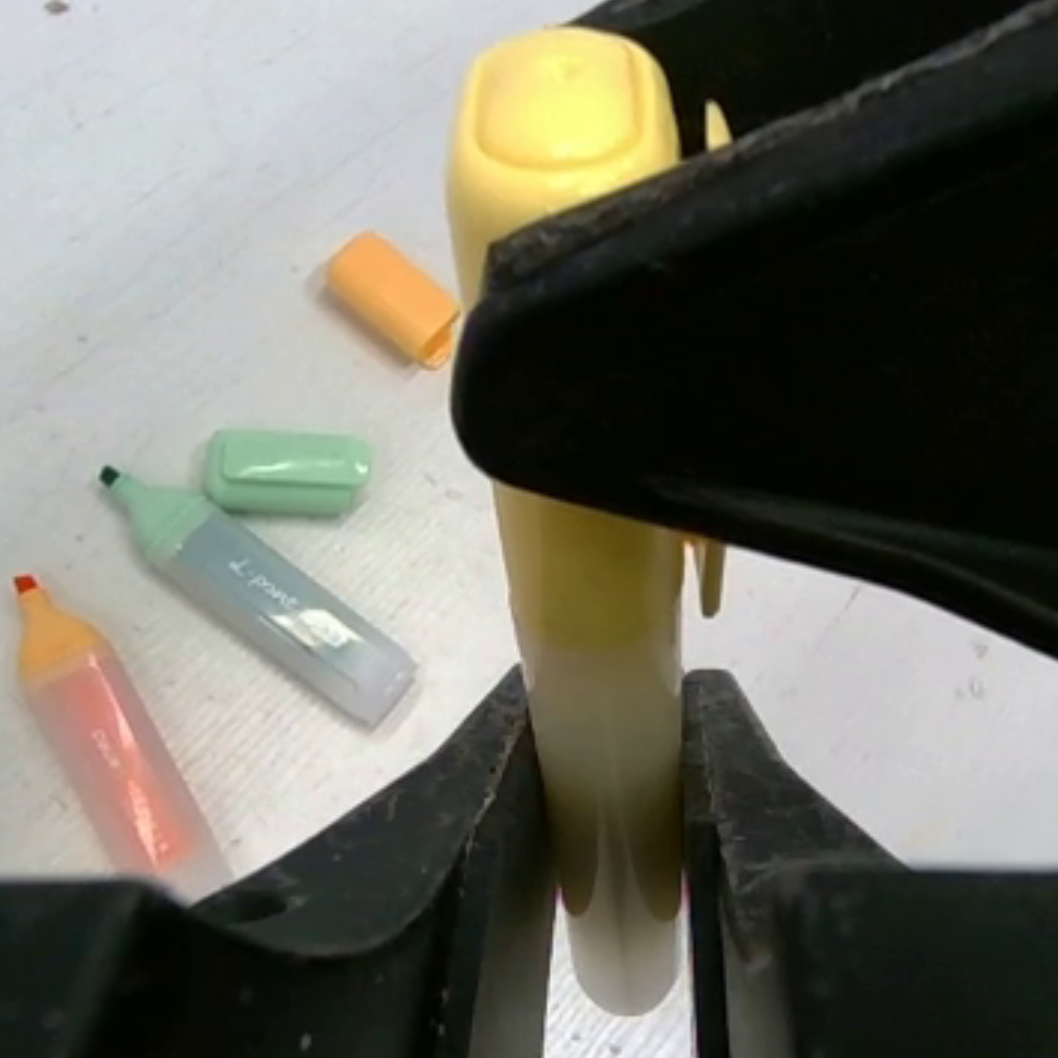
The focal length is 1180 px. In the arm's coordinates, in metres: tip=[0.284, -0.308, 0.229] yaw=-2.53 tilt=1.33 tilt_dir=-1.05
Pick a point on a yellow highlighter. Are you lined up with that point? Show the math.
Yellow highlighter: pixel (566, 118)
Spot straight below the gripper: (626, 693)
Offset right in the image ~ -0.032 m
Offset up in the image ~ 0.008 m
Image right, in the arm's axes = (cos(yaw), sin(yaw)) = (cos(-2.53), sin(-2.53)) = (-0.819, -0.574)
Image up, in the arm's axes = (-sin(yaw), cos(yaw)) = (0.574, -0.819)
Move = offset right * image right + offset up * image up = -0.032 * (-0.819, -0.574) + 0.008 * (0.574, -0.819) = (0.031, 0.012) m
New position = tip + move = (0.284, -0.308) + (0.031, 0.012) = (0.315, -0.296) m
Length of the move = sqrt(0.031**2 + 0.012**2) = 0.033 m
Lined up (within 0.02 m)? 0.033 >= 0.02, so no
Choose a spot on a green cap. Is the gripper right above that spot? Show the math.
Green cap: pixel (261, 473)
Spot straight below the gripper: (626, 693)
Offset right in the image ~ -0.050 m
Offset up in the image ~ 0.113 m
Image right, in the arm's axes = (cos(yaw), sin(yaw)) = (cos(-2.53), sin(-2.53)) = (-0.819, -0.574)
Image up, in the arm's axes = (-sin(yaw), cos(yaw)) = (0.574, -0.819)
Move = offset right * image right + offset up * image up = -0.050 * (-0.819, -0.574) + 0.113 * (0.574, -0.819) = (0.106, -0.064) m
New position = tip + move = (0.284, -0.308) + (0.106, -0.064) = (0.390, -0.372) m
Length of the move = sqrt(0.106**2 + (-0.064)**2) = 0.124 m
Lined up (within 0.02 m)? 0.124 >= 0.02, so no
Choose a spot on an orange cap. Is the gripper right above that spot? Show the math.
Orange cap: pixel (375, 282)
Spot straight below the gripper: (626, 693)
Offset right in the image ~ -0.027 m
Offset up in the image ~ 0.183 m
Image right, in the arm's axes = (cos(yaw), sin(yaw)) = (cos(-2.53), sin(-2.53)) = (-0.819, -0.574)
Image up, in the arm's axes = (-sin(yaw), cos(yaw)) = (0.574, -0.819)
Move = offset right * image right + offset up * image up = -0.027 * (-0.819, -0.574) + 0.183 * (0.574, -0.819) = (0.127, -0.134) m
New position = tip + move = (0.284, -0.308) + (0.127, -0.134) = (0.411, -0.442) m
Length of the move = sqrt(0.127**2 + (-0.134)**2) = 0.185 m
Lined up (within 0.02 m)? 0.185 >= 0.02, so no
